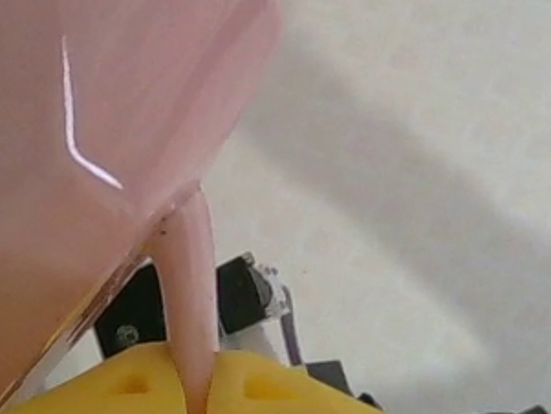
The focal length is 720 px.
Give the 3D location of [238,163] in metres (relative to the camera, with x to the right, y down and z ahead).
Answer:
(-0.039, -0.044, 0.728)

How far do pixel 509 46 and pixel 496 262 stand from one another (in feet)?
0.659

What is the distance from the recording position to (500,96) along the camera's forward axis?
26.81 inches

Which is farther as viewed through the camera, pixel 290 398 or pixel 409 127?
pixel 409 127

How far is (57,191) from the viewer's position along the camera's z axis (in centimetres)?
7.7

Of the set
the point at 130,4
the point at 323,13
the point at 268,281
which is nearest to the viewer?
the point at 130,4

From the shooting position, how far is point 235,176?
2.386 ft

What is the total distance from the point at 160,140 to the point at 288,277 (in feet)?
2.057

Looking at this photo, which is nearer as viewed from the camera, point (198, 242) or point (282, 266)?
point (198, 242)

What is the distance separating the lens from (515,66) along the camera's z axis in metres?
0.681

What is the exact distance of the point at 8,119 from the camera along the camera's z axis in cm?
7.3

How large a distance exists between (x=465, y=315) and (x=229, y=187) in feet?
0.824

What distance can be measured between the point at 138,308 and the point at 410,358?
18.64 inches

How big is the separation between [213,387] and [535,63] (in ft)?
2.172

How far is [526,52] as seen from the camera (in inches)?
26.80

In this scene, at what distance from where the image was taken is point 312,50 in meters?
0.727

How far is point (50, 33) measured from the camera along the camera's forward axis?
0.074 m

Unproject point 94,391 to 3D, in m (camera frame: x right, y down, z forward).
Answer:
(-0.020, 0.020, 0.078)

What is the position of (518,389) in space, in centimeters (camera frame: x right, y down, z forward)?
(20.5, 15.4, 64.5)

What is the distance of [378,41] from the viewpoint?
0.715 meters

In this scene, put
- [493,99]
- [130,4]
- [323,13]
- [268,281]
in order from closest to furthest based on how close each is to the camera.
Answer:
[130,4]
[268,281]
[493,99]
[323,13]

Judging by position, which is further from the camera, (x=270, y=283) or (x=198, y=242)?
(x=270, y=283)

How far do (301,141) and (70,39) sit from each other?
2.125 ft
